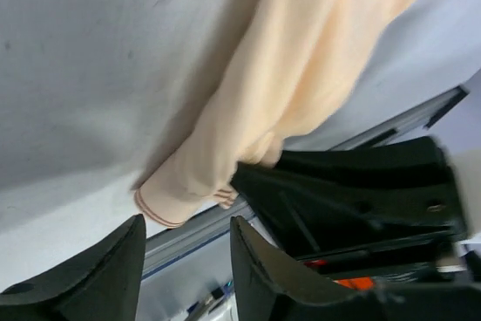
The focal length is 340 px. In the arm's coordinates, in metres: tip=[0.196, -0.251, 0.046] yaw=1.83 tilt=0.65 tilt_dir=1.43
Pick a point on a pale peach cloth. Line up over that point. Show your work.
Pale peach cloth: at (301, 55)
Going straight down, the gripper lands at: (143, 155)
Offset right in the image ~ 0.065 m
Offset up in the image ~ 0.045 m
Image right, in the arm's axes = (cos(yaw), sin(yaw)) = (cos(1.83), sin(1.83)) = (-0.256, 0.967)
Image up, in the arm's axes = (-sin(yaw), cos(yaw)) = (-0.967, -0.256)
Move = offset right * image right + offset up * image up = 0.065 * (-0.256, 0.967) + 0.045 * (-0.967, -0.256) = (-0.060, 0.051) m
Goal = tip + move = (0.196, -0.251) + (-0.060, 0.051) = (0.136, -0.200) m
Distance to move = sqrt((-0.060)**2 + 0.051**2) = 0.079 m
Lined up already (within 0.02 m)? 0.079 >= 0.02, so no
